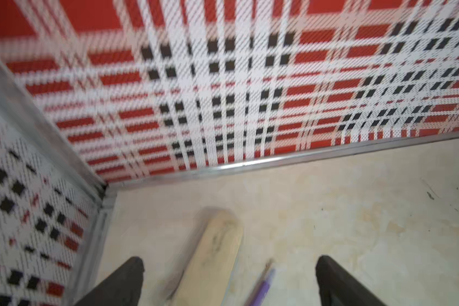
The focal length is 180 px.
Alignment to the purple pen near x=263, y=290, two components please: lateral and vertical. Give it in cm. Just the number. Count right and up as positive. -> [+5.8, -23.4]
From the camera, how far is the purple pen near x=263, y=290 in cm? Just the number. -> 31.3
